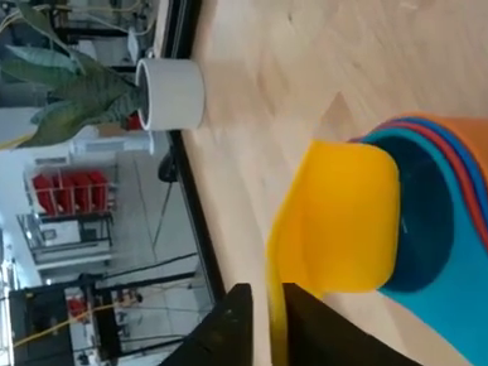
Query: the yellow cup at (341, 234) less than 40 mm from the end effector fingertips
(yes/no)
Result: no
